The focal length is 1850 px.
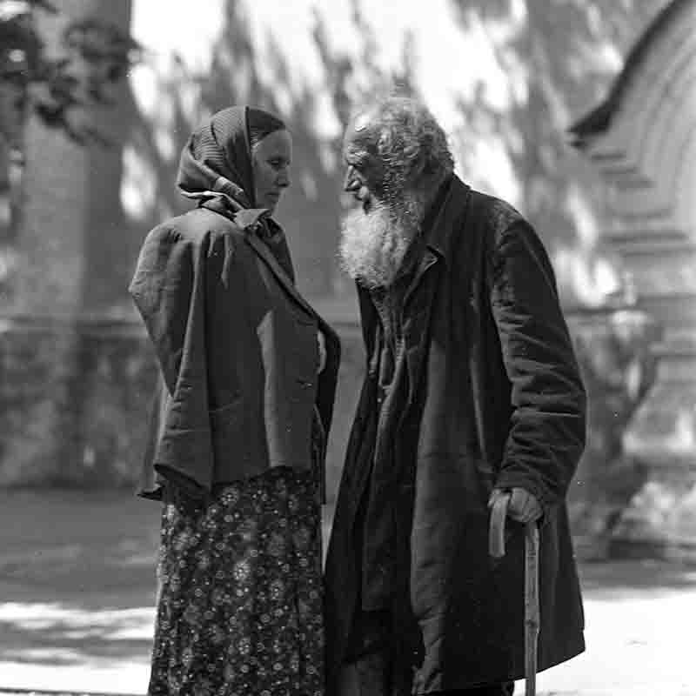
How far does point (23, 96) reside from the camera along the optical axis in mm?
13289

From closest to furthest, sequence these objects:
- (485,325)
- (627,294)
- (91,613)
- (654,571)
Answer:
(485,325)
(91,613)
(654,571)
(627,294)

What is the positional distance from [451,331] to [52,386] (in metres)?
11.7

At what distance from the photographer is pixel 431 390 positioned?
4.18 m

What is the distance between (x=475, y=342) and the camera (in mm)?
4168

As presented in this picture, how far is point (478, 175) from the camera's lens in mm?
13359

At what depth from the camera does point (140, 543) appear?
11.9m

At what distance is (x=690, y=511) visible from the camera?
35.7 ft

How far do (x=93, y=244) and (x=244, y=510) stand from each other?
37.5 feet

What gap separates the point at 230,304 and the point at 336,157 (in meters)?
10.2

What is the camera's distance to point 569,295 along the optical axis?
1291cm

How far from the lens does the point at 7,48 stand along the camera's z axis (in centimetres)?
1271

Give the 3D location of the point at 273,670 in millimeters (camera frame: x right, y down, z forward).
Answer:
(-175, 758, 4344)

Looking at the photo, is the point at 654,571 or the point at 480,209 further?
the point at 654,571

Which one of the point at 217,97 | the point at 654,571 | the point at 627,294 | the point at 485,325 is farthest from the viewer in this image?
the point at 217,97

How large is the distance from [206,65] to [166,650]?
11176 millimetres

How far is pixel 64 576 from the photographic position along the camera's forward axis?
10.1 m

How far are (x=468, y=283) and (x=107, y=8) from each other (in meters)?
11.9

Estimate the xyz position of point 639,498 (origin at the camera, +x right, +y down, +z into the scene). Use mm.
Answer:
(1787, 919, 11312)

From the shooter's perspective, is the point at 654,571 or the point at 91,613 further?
the point at 654,571

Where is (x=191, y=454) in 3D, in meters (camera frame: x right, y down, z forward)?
(-0.36, 0.25, 4.26)

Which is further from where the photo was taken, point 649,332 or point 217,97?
point 217,97

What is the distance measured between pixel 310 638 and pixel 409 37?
32.8ft
